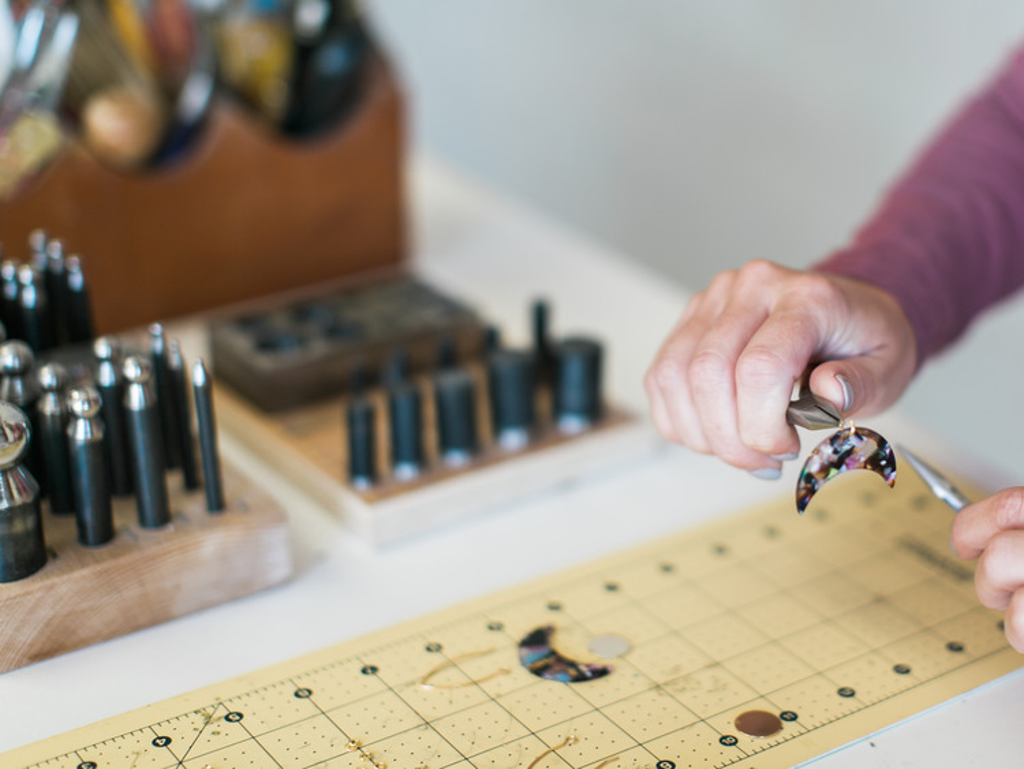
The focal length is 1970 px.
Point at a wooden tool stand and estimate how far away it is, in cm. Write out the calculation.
Position in the image: (437, 486)
Opposite edges: (224, 429), (646, 450)
Apparent span = sqrt((646 - 224)**2 + (450 - 429)**2) = 423 px
Physical span ~ 17.4 cm
Depth = focal length * physical span / apparent span = 1970 * 17.4 / 423 = 81.0 cm
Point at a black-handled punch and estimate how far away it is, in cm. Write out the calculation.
Position in the image: (145, 443)
Opposite edges: (135, 355), (156, 527)
Apparent span = sqrt((156 - 135)**2 + (527 - 355)**2) = 173 px
Physical span ~ 6.1 cm
Depth = focal length * physical span / apparent span = 1970 * 6.1 / 173 = 69.5 cm
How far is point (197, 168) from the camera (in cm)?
93.0
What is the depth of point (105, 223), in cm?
90.7
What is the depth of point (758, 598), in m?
0.739
